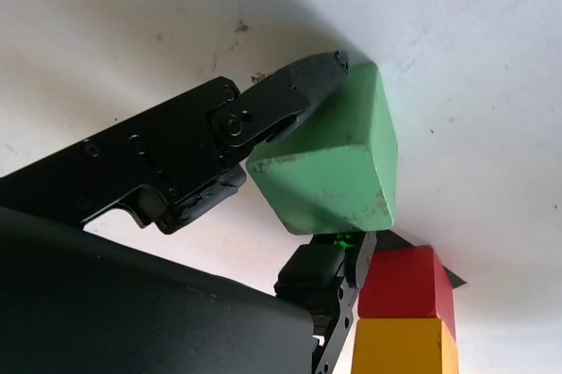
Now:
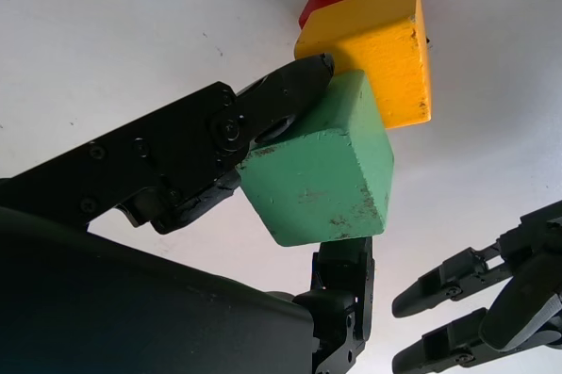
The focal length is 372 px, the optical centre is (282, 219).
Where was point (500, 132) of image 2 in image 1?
[536, 325]
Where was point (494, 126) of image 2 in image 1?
[531, 322]
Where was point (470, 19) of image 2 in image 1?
[506, 273]
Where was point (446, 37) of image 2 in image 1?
[485, 279]
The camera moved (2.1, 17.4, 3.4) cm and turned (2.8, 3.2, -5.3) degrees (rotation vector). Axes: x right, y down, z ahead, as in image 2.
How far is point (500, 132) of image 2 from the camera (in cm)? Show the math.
Same point in image 1: (536, 325)
Lens distortion: small
With the camera's turn undone = (536, 325) rotated by (-2.8, -3.2, 5.3) degrees = (499, 363)
Shift in y = 363 - 132 = 231 px
Pixels from centre = 363 - 219 = 144 px
Depth = (focal length * move down - pixels from centre * move ahead) / shift = (372 * 17.4 - 144 * 3.4) / 231 = (6472.8 - 489.6) / 231 = 5983.2 / 231 = 25.9 cm
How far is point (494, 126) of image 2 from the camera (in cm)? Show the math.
Same point in image 1: (531, 322)
Lens distortion: small
With the camera's turn undone = (531, 322) rotated by (-2.8, -3.2, 5.3) degrees = (495, 359)
Shift in y = 359 - 126 = 233 px
Pixels from centre = 359 - 219 = 140 px
Depth = (focal length * move down - pixels from centre * move ahead) / shift = (372 * 17.4 - 140 * 3.4) / 233 = (6472.8 - 476) / 233 = 5996.8 / 233 = 25.7 cm
